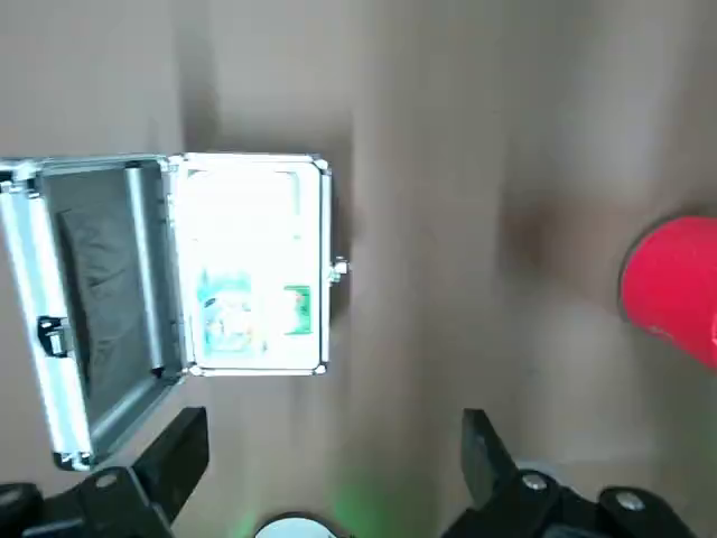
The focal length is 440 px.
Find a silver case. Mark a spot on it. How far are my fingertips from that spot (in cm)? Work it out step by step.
Where the fingertips would meet: pixel (337, 416), depth ≈ 15.6 cm
Silver case: pixel (229, 270), depth ≈ 50.4 cm
Forward = object depth - fingertip depth = 50.4 - 15.6 = 34.8 cm
Right of the fingertips ≈ -14.4 cm
Down from the fingertips ≈ -5.6 cm
Distance = √(forward² + right² + down²) = √(34.8² + (-14.4)² + (-5.6)²) = 38.1 cm
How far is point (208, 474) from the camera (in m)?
0.698
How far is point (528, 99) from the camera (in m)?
0.563
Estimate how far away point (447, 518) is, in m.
0.759
